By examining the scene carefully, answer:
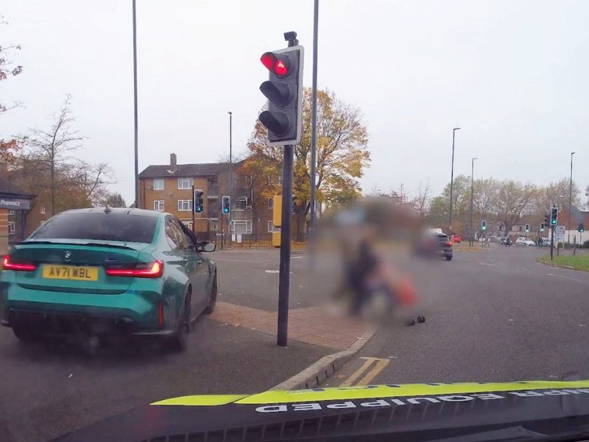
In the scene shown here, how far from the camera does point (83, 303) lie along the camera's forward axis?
489 centimetres

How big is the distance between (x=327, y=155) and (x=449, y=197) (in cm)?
618

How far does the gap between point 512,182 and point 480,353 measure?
61630mm

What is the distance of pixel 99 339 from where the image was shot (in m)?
5.56

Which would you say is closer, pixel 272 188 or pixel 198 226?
pixel 272 188

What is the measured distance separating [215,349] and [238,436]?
346 cm

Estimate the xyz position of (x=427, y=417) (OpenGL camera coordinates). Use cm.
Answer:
(69, -102, -272)

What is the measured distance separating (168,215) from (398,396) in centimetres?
413

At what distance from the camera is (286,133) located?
6.12m

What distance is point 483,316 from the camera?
9.15 m

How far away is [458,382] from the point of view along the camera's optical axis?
16.5ft

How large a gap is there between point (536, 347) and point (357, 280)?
110 inches

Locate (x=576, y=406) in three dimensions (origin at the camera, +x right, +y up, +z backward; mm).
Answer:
(1544, -1013, -2839)

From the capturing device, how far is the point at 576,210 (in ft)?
219

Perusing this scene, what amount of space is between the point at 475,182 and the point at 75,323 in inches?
1172

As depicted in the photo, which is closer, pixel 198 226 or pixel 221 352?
pixel 221 352

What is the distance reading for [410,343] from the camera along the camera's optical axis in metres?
6.92

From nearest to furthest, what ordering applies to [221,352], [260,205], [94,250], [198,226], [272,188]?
1. [94,250]
2. [221,352]
3. [272,188]
4. [198,226]
5. [260,205]

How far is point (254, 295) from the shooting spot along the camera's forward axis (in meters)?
10.7

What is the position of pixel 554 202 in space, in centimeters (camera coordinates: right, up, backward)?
(3232, 228, -6448)

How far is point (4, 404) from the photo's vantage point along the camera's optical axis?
398 cm

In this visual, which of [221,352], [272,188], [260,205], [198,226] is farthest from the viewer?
[260,205]

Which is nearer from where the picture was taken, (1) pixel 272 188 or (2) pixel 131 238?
(2) pixel 131 238
